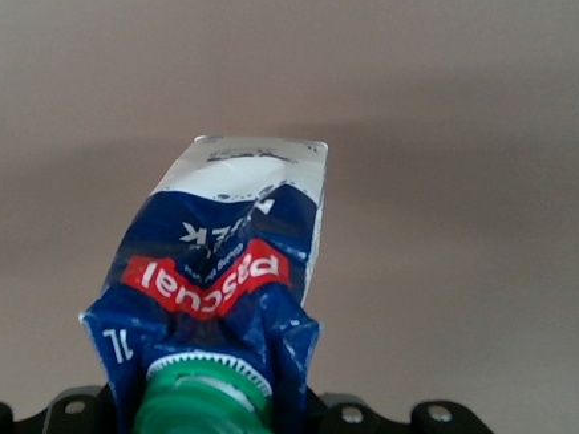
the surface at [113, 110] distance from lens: 45 centimetres.
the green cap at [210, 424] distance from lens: 10 centimetres.
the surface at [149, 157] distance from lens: 47 centimetres.
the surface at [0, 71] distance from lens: 43 centimetres.
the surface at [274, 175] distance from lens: 17 centimetres.
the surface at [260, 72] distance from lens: 45 centimetres.
